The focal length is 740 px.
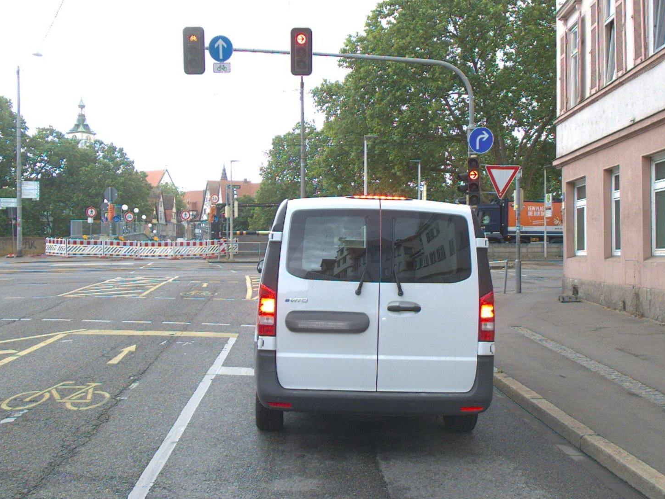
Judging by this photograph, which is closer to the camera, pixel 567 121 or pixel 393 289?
pixel 393 289

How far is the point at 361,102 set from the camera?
42910 millimetres

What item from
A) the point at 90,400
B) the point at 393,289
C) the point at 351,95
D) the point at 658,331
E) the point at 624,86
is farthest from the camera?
the point at 351,95

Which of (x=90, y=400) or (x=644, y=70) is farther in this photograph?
(x=644, y=70)

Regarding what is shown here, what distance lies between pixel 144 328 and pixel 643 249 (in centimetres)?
930

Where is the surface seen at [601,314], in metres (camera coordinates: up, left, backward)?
(-1.21, -5.31, -14.64)

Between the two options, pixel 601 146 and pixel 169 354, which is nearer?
pixel 169 354

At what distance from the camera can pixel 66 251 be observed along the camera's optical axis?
4530 centimetres

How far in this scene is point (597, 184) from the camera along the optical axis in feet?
54.9

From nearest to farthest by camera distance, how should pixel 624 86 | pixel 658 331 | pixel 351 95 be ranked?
pixel 658 331 < pixel 624 86 < pixel 351 95

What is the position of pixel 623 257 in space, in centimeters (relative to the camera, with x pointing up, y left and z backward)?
(-17, -602, -1537)

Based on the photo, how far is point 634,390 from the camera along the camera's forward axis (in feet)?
25.5

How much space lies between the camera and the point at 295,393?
5.36 metres

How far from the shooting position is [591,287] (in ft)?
56.3

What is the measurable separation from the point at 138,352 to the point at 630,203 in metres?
10.0

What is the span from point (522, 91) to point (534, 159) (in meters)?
5.85

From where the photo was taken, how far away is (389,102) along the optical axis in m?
41.3

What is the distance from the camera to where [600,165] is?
1645 cm

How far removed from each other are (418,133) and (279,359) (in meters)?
37.6

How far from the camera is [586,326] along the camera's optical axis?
13049 mm

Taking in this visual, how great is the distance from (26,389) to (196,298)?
411 inches

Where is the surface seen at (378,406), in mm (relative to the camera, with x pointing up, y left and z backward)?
(-1069, -327, -5310)

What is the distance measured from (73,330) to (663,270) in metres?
10.2
